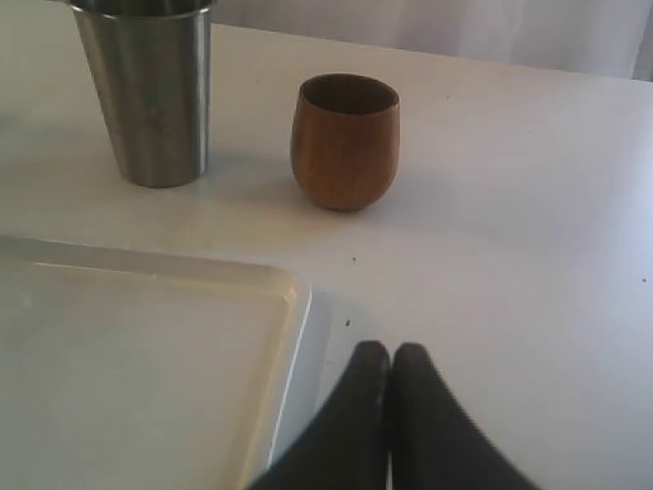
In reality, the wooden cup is 73 millimeters wide.
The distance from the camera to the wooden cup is 395 millimeters.
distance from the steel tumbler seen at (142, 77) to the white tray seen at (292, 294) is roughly 162 millimeters
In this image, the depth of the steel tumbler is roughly 382 millimeters.
